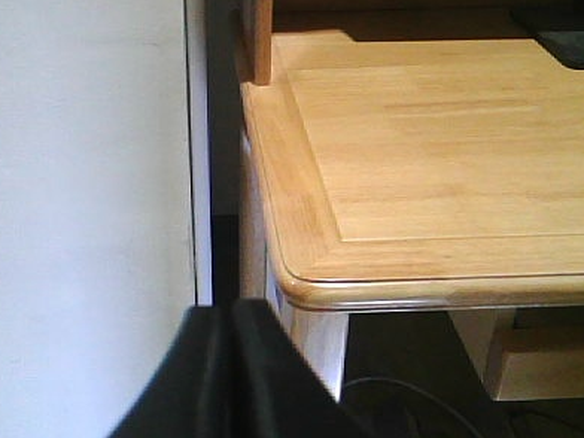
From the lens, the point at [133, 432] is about 8.1 cm away.
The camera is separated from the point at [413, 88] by 69.9 cm.
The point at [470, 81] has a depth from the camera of 71.5 cm.
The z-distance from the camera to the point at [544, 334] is 51.4 cm.
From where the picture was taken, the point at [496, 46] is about 79.6 cm away.
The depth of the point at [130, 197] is 74.8 cm.
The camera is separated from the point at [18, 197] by 73.0 cm.
